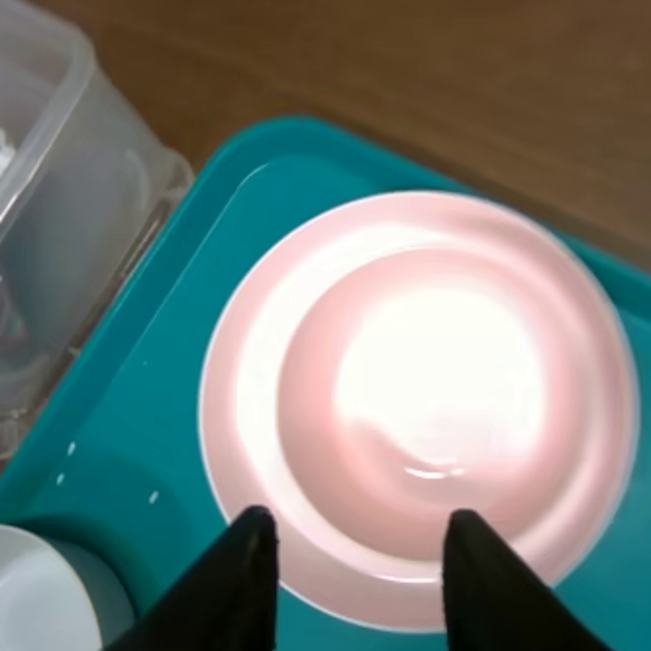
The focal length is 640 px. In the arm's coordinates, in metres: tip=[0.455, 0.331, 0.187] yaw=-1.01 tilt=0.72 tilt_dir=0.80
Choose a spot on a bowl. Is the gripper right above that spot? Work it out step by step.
Bowl: pixel (422, 383)
Where the gripper would land: (446, 505)
Error right in the image ≈ -0.010 m
Error up in the image ≈ 0.054 m
Image right, in the arm's axes = (cos(yaw), sin(yaw)) = (cos(-1.01), sin(-1.01)) = (0.532, -0.847)
Image up, in the arm's axes = (-sin(yaw), cos(yaw)) = (0.847, 0.532)
Move = error right · image right + error up · image up = -0.010 · (0.532, -0.847) + 0.054 · (0.847, 0.532) = (0.040, 0.037) m
Target = tip + move = (0.455, 0.331) + (0.040, 0.037) = (0.495, 0.368) m
Distance to move = √(0.040² + 0.037²) = 0.054 m
Lined up (within 0.02 m)? 0.054 ≥ 0.02, so no
